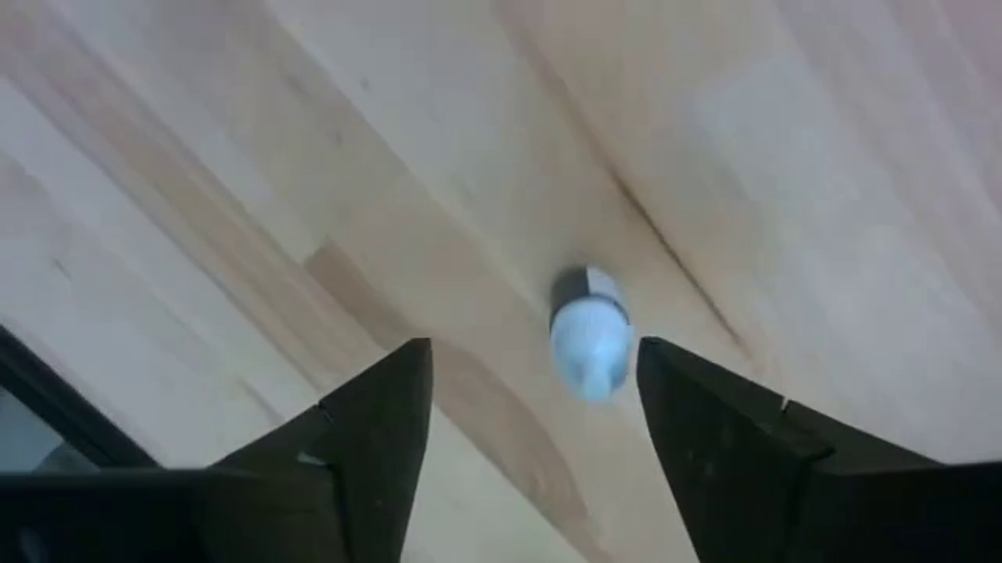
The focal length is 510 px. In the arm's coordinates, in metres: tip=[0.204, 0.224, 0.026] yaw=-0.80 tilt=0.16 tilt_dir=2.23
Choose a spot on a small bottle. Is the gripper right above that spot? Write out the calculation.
Small bottle: at (589, 321)
Spot straight below the gripper: (553, 333)
Gap right in the image ≈ 0.008 m
Gap up in the image ≈ 0.004 m
Image right, in the arm's axes = (cos(yaw), sin(yaw)) = (cos(-0.80), sin(-0.80)) = (0.697, -0.717)
Image up, in the arm's axes = (-sin(yaw), cos(yaw)) = (0.717, 0.697)
Move = gap right · image right + gap up · image up = 0.008 · (0.697, -0.717) + 0.004 · (0.717, 0.697) = (0.008, -0.003) m
Target = tip + move = (0.204, 0.224) + (0.008, -0.003) = (0.212, 0.221) m
Length of the move = √(0.008² + (-0.003)²) = 0.009 m
Lined up (within 0.02 m)? 0.009 < 0.02, so yes
